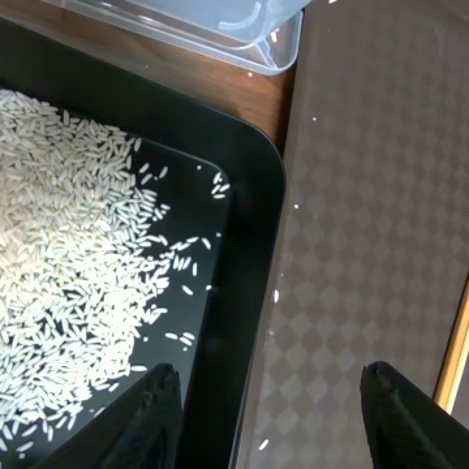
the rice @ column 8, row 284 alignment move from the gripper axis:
108 mm to the left, 24 mm down
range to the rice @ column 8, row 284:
176 mm
